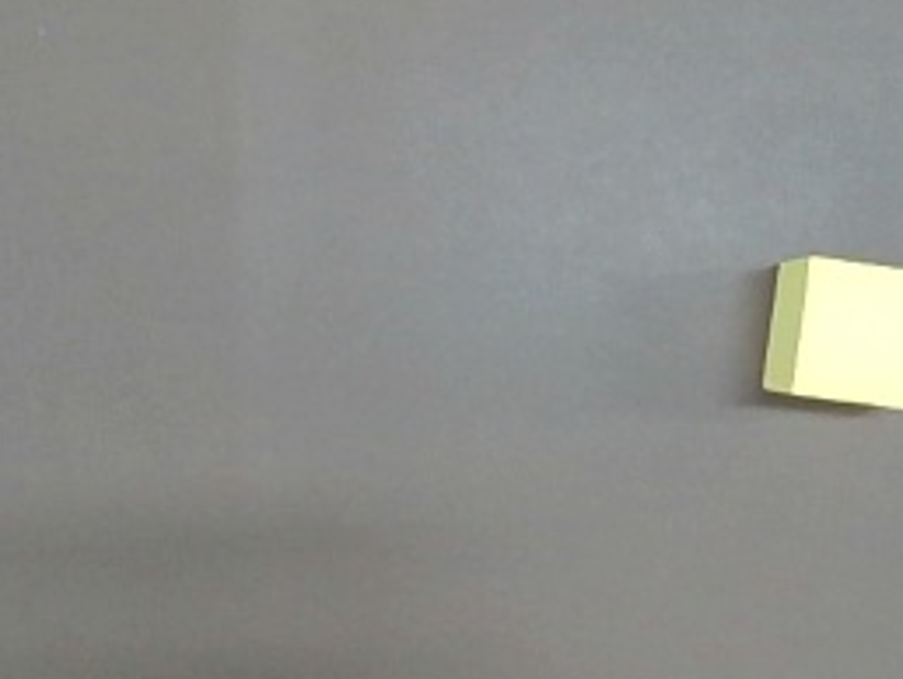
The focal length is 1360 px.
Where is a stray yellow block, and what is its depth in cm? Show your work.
Location: (848, 327)
Edge pixels: (843, 400), (862, 265)
Span in the image = √((862 - 843)² + (400 - 265)²) = 136 px
Actual span ≈ 6.0 cm
Depth = focal length × actual span / span in the image = 1360 × 6.0 / 136 = 60.0 cm
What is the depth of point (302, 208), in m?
0.648
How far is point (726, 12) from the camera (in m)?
0.644
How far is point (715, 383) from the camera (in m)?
0.657
